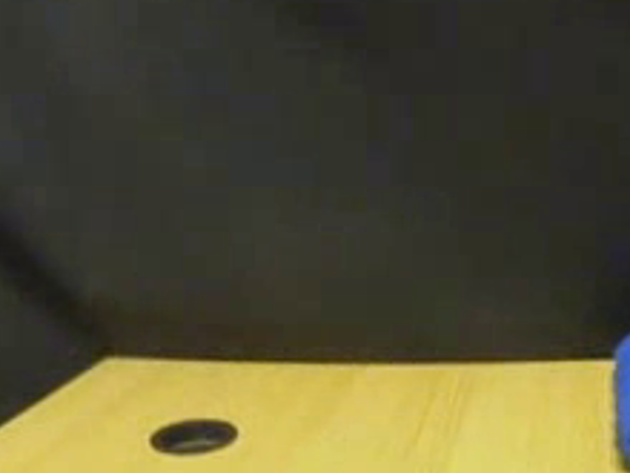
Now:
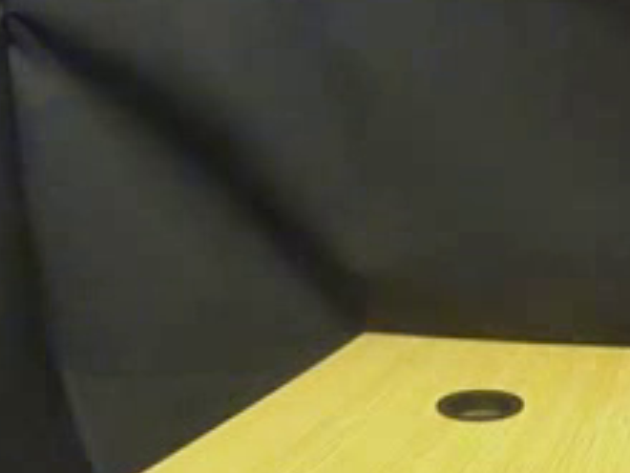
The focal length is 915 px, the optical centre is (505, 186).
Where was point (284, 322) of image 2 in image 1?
[22, 351]
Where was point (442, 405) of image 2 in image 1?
[157, 438]
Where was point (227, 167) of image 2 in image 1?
out of view
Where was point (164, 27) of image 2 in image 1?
out of view
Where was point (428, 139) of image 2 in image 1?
[136, 160]
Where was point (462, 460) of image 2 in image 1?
out of view
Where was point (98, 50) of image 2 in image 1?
out of view
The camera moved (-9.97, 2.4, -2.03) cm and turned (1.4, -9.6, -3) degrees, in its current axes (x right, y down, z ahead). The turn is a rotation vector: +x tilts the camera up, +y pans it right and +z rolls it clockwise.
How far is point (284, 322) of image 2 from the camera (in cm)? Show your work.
Same point in image 1: (22, 351)
Lens distortion: too large to triangulate
Depth by eye: about 72.7 cm
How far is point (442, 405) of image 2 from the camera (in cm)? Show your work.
Same point in image 1: (157, 438)
Lens distortion: too large to triangulate
Depth by eye: about 57.0 cm
